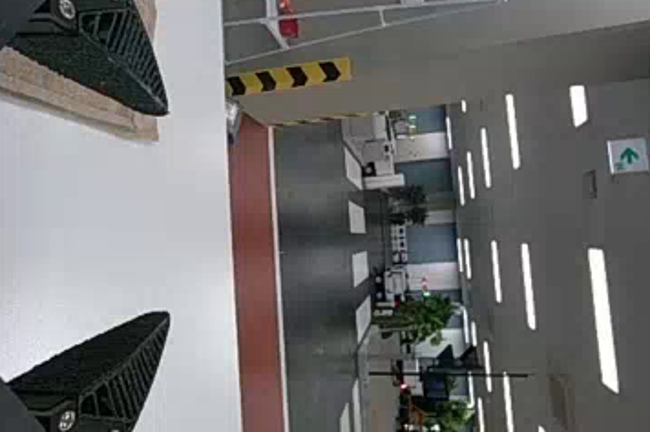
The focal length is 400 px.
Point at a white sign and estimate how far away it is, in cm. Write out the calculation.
Position in the image: (627, 150)
Edge pixels: (628, 139), (630, 171)
Size in pixels = sqrt((630 - 628)^2 + (171 - 139)^2) = 32 px
True size: about 22.2 cm
Depth = focal length * true size / size in pixels = 400 * 22.2 / 32 = 277.5 cm
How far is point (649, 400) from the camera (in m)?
2.919
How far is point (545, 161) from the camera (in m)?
4.813
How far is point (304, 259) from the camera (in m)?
3.929
